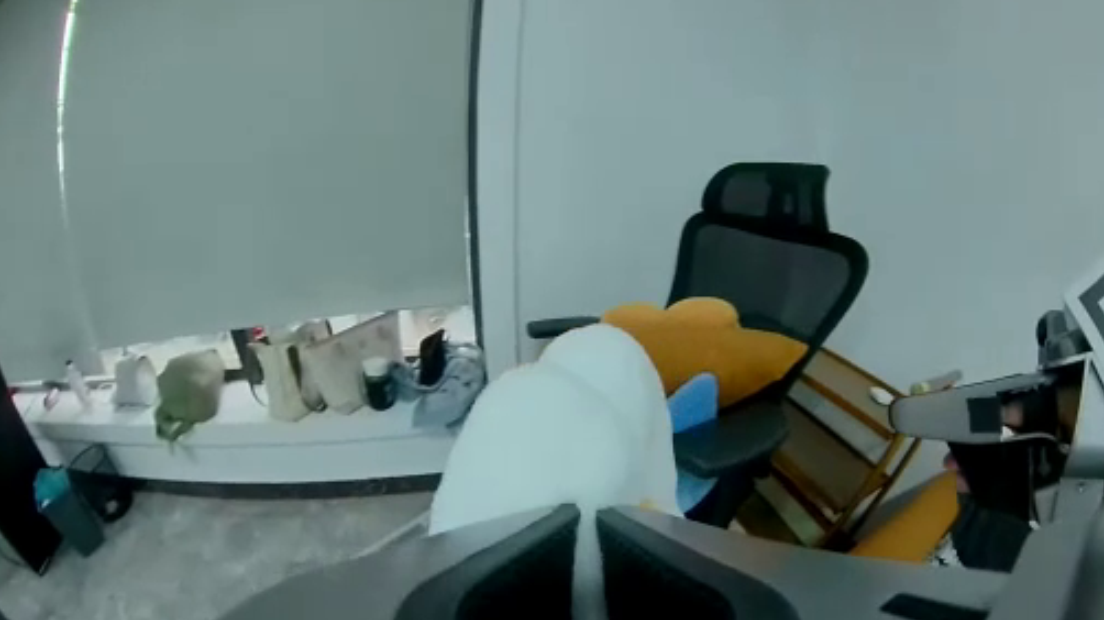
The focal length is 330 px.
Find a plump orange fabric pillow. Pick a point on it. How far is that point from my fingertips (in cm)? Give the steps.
Where the fingertips would meet: pixel (596, 496), depth ≈ 11.0 cm
Plump orange fabric pillow: pixel (698, 335), depth ≈ 43.0 cm
Forward = object depth - fingertip depth = 43.0 - 11.0 = 32.0 cm
Right of the fingertips ≈ 15.9 cm
Down from the fingertips ≈ -6.4 cm
Distance = sqrt(forward^2 + right^2 + down^2) = sqrt(32.0^2 + 15.9^2 + (-6.4)^2) = 36.3 cm
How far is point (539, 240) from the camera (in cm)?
84.1
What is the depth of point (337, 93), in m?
0.670
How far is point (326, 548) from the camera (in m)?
0.820
